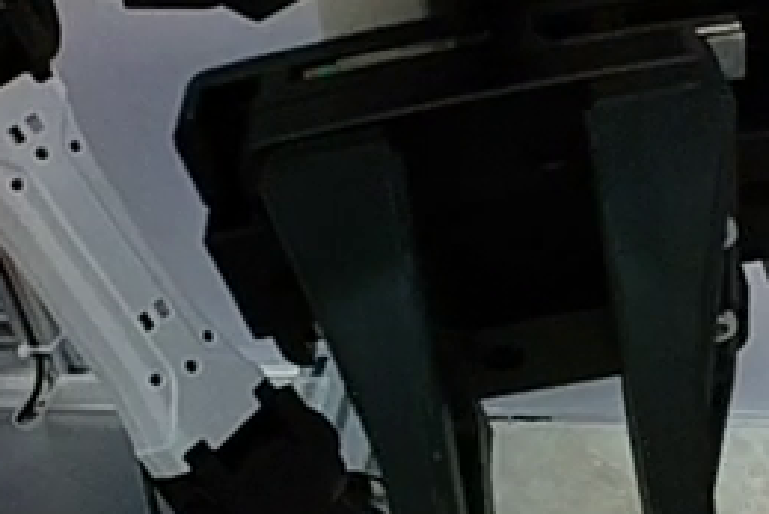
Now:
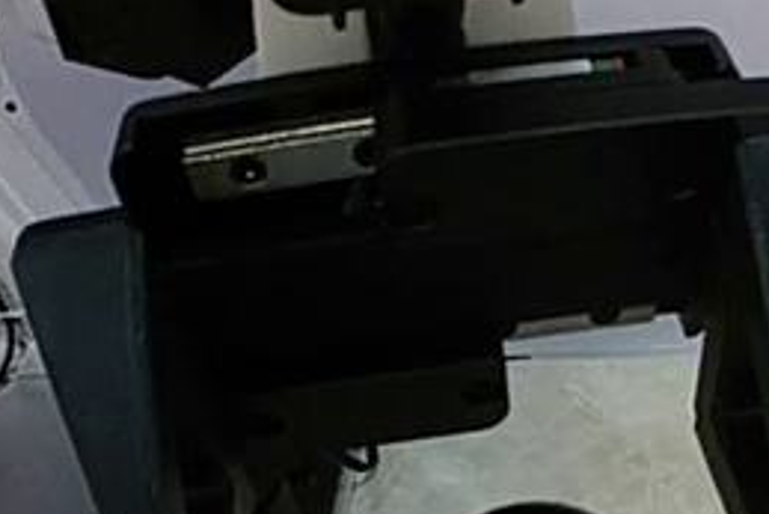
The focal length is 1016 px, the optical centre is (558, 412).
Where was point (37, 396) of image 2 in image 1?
[64, 432]
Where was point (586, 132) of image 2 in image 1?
moved
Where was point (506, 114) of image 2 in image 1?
moved
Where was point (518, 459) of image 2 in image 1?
out of view
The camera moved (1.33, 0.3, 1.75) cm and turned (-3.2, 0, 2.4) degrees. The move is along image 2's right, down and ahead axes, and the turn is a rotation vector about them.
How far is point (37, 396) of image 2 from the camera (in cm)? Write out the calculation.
Same point in image 1: (64, 432)
Lens distortion: too large to triangulate
Estimated depth ≈ 66.6 cm
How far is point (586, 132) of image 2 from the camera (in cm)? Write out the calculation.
Same point in image 1: it moved, so can't triangulate
Estimated depth ≈ 14.1 cm
